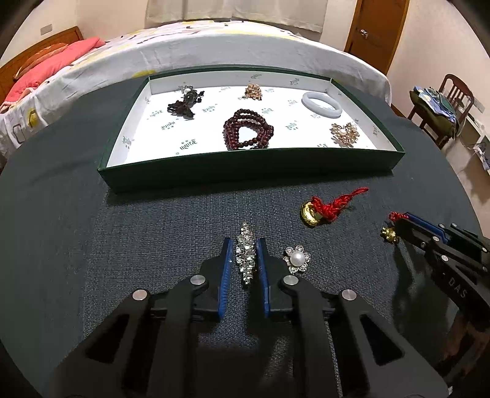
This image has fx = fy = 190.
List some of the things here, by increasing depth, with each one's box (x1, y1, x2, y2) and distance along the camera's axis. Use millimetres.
pearl flower brooch: [283, 245, 311, 274]; 119 mm
green jewelry box: [98, 66, 404, 192]; 176 mm
dark red bead bracelet: [224, 109, 274, 150]; 199 mm
white jade bangle: [302, 92, 342, 118]; 242 mm

